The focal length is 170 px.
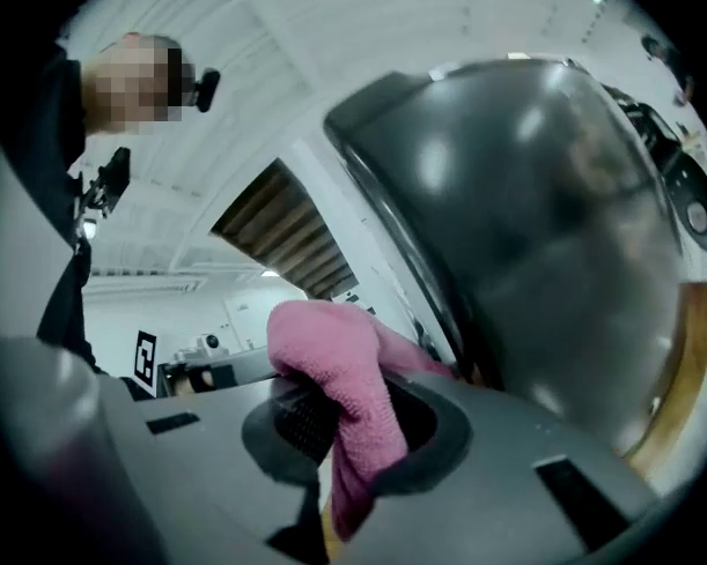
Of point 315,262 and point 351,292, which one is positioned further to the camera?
point 315,262

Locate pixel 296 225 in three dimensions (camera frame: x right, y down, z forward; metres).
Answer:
(-0.778, -0.777, 2.272)

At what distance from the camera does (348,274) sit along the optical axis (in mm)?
3112

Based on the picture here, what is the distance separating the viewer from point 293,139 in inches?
51.46

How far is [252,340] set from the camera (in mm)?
3151

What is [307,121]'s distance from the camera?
1196 millimetres

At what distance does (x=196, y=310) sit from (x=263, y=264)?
1482mm

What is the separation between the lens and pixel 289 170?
1683mm

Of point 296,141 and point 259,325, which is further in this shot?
point 259,325

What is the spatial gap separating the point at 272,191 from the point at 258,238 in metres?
0.79

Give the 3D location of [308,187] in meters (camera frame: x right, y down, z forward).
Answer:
(-0.376, -0.788, 1.324)

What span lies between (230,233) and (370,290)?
2109 millimetres

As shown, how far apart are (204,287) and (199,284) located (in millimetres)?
326

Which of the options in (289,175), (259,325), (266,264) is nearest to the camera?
(289,175)

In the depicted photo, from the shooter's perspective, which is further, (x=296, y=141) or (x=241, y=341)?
(x=241, y=341)

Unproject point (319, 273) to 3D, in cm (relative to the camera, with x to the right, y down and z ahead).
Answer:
(-59.4, -16.4, 304.8)

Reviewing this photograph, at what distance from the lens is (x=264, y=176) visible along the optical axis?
1639 mm

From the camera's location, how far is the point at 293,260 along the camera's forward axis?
2.68 m

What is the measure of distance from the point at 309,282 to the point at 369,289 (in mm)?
2099

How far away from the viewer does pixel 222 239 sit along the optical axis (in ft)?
6.67

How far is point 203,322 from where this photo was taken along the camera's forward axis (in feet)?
7.85

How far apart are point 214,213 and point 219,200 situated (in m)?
0.20

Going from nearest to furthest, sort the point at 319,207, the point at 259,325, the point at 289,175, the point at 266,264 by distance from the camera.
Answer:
the point at 319,207
the point at 289,175
the point at 266,264
the point at 259,325
